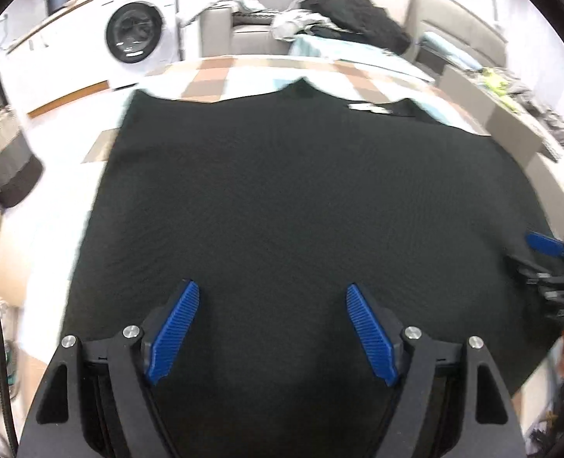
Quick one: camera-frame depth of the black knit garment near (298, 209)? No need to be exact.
165 millimeters

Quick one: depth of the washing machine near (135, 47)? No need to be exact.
1234 millimeters

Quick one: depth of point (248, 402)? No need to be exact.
96 millimeters

